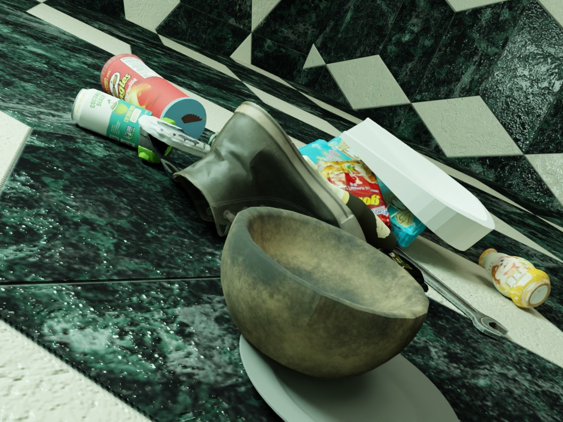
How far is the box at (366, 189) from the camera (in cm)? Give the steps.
Opposite edges: (316, 140), (415, 239)
Real span ~ 22.8 cm
Apparent span = sqrt((415 - 316)**2 + (239 - 140)**2) = 140 px
Focal length ~ 550 px
Distance = focal length * real span / apparent span = 550 * 22.8 / 140 = 89.6 cm
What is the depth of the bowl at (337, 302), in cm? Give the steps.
Opposite edges: (223, 246), (415, 336)
Real span ~ 16.6 cm
Apparent span = sqrt((415 - 223)**2 + (336 - 246)**2) = 212 px
Distance = focal length * real span / apparent span = 550 * 16.6 / 212 = 43.1 cm
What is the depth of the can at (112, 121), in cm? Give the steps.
Opposite edges: (73, 102), (139, 129)
Real span ~ 9.8 cm
Apparent span = sqrt((139 - 73)**2 + (129 - 102)**2) = 71 px
Distance = focal length * real span / apparent span = 550 * 9.8 / 71 = 75.9 cm
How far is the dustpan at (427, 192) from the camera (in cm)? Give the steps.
Opposite edges: (351, 127), (481, 239)
Real span ~ 26.5 cm
Apparent span = sqrt((481 - 351)**2 + (239 - 127)**2) = 172 px
Distance = focal length * real span / apparent span = 550 * 26.5 / 172 = 84.7 cm
